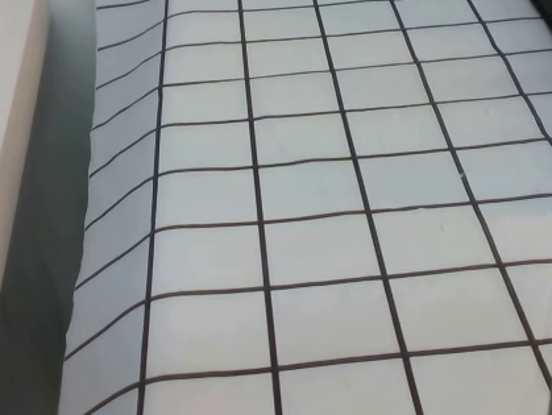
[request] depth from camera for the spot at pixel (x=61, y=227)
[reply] About 23.3 inches.
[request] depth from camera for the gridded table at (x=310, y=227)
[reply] About 15.5 inches.
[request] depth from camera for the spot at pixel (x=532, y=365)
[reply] About 13.1 inches.
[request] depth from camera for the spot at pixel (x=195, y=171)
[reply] About 16.7 inches.
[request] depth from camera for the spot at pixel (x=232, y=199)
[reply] About 16.1 inches.
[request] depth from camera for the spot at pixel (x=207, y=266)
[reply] About 14.8 inches.
